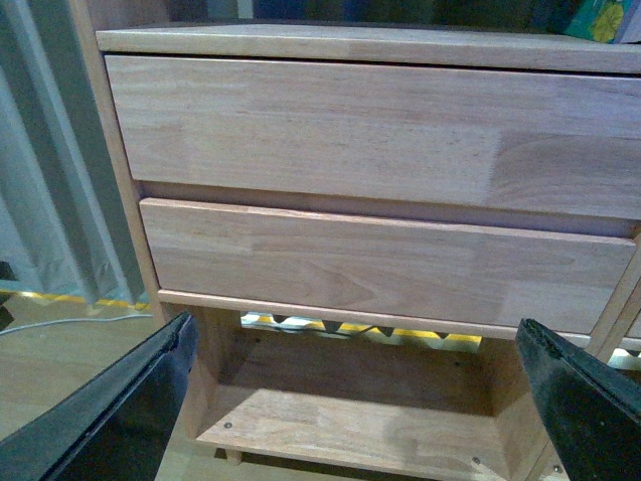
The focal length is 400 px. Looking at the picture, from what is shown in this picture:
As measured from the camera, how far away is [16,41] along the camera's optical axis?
83.5 cm

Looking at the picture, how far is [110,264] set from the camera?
119.8 cm

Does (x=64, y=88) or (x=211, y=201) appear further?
(x=64, y=88)

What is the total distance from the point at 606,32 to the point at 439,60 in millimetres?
182

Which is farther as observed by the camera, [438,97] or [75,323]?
[75,323]

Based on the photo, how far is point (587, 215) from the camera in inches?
15.77

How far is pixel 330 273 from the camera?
1.552 feet

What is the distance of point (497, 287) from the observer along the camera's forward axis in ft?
1.481

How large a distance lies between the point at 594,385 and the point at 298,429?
2.413ft

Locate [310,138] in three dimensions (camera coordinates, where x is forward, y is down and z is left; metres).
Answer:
(0.391, -0.099, 0.010)

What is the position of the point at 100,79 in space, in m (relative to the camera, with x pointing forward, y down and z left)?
(0.394, -0.158, 0.217)

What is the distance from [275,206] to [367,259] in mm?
120

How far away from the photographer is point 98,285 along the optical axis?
122.2cm

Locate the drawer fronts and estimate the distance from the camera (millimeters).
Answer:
[380,130], 377 millimeters

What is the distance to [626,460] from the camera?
0.070 metres

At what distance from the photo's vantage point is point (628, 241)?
1.339 feet

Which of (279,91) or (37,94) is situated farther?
(37,94)

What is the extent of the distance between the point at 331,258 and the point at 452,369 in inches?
22.14
